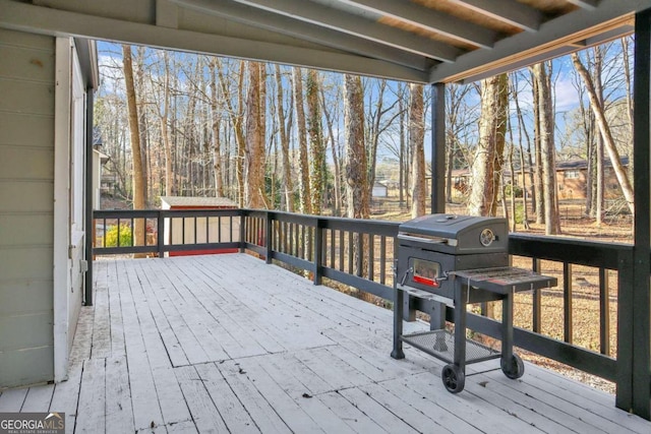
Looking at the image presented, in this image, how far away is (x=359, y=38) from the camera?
3.33 meters

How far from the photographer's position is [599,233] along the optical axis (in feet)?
42.8

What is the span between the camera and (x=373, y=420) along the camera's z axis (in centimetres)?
221

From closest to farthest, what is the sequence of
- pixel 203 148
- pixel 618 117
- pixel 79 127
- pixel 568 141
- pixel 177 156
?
pixel 79 127 → pixel 618 117 → pixel 568 141 → pixel 203 148 → pixel 177 156

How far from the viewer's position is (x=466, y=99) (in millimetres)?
13875

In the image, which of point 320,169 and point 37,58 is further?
point 320,169

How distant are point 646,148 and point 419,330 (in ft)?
7.08

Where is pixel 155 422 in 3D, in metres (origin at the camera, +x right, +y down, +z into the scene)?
(-0.87, 1.05, 2.17)

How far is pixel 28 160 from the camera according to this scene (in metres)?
2.58

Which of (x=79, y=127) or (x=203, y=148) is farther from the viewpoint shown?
(x=203, y=148)

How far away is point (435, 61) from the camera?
3.67 meters

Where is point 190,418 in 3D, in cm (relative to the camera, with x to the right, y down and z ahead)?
(-70, 105, 222)

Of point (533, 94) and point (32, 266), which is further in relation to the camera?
point (533, 94)

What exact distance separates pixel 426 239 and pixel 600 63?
12222 mm

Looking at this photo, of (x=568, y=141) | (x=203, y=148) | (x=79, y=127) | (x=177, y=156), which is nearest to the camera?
(x=79, y=127)

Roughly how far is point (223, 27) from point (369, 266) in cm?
280

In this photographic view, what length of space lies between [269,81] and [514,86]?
928 cm

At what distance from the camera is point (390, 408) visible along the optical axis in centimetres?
235

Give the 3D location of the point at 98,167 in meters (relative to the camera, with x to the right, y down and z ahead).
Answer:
(-7.37, -1.62, 13.84)

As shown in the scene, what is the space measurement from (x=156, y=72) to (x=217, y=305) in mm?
13689

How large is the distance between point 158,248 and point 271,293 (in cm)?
358

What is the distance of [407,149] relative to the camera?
67.0 feet

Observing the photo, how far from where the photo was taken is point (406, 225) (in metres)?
2.95
